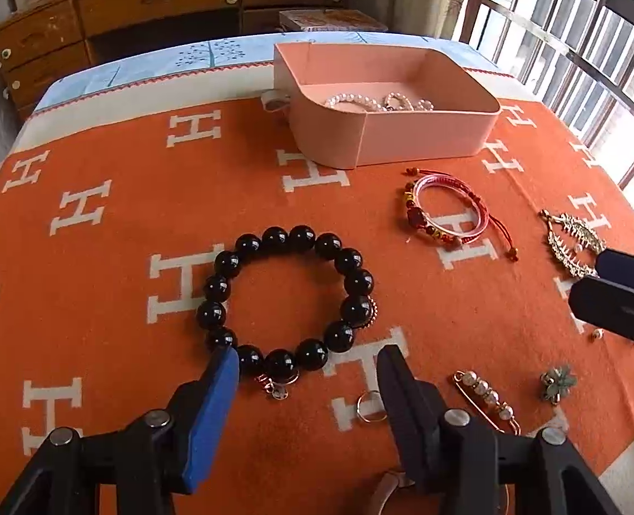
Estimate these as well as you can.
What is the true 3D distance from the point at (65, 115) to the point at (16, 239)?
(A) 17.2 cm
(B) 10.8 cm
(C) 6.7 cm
(A) 17.2 cm
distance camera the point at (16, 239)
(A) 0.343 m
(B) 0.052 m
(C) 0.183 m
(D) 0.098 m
(C) 0.183 m
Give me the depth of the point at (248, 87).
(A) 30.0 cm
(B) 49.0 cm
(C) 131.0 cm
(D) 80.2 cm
(A) 30.0 cm
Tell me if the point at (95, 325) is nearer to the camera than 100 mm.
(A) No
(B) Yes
(A) No
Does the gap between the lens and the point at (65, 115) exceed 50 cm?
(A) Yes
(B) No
(B) No
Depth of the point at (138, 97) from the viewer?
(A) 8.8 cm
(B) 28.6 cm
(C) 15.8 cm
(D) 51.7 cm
(B) 28.6 cm
